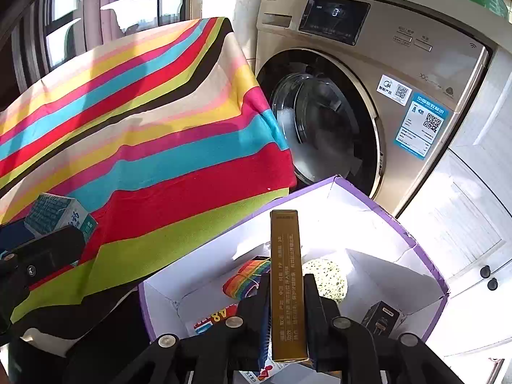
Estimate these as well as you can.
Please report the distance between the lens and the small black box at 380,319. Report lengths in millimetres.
Roughly 269 millimetres
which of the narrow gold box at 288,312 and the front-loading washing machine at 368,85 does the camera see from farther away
The front-loading washing machine
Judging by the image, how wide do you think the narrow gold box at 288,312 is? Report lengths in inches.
Roughly 0.6 inches
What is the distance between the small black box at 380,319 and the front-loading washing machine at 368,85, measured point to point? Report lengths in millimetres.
Roughly 384 millimetres
